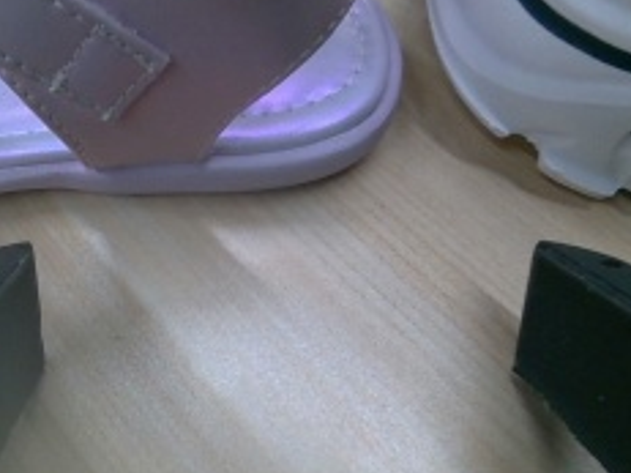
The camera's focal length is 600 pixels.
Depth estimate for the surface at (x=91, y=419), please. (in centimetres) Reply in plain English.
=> About 9.1 centimetres from the camera.
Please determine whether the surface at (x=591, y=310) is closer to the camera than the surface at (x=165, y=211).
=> Yes.
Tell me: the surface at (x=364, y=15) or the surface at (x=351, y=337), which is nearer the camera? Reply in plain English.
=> The surface at (x=351, y=337), I think.
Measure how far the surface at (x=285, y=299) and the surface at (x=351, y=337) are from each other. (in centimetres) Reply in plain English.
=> Straight line: 1.3 centimetres.
